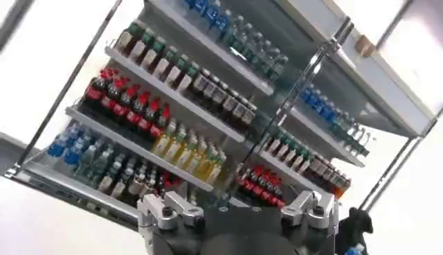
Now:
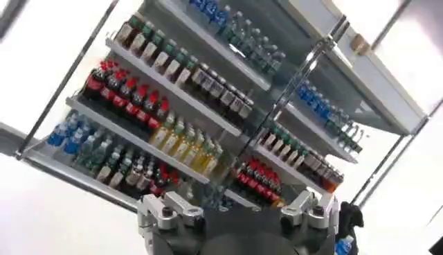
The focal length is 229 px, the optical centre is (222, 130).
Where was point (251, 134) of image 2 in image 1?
[255, 139]
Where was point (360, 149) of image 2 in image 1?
[367, 152]
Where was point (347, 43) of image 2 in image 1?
[352, 44]
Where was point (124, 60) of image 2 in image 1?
[124, 68]
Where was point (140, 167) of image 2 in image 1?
[143, 176]
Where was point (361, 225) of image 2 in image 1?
[370, 230]
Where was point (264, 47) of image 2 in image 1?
[267, 51]
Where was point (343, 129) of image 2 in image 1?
[349, 132]
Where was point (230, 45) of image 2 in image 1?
[231, 49]
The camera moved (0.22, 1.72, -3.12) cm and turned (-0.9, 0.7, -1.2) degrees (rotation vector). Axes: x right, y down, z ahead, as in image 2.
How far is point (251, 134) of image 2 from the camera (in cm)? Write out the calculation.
Same point in image 1: (255, 139)
Lens distortion: small
Without the rotation = (255, 139) rotated by (0.9, -0.7, 1.2) degrees = (252, 136)
Parallax in y = 136 - 134 = 2 px, too small to triangulate
Depth by eye ~ 135.3 cm
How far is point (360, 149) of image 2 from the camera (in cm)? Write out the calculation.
Same point in image 1: (367, 152)
Lens distortion: small
Without the rotation = (367, 152) rotated by (0.9, -0.7, 1.2) degrees = (362, 151)
Parallax in x = 362 - 360 = 2 px, too small to triangulate
Depth by eye ~ 180.2 cm
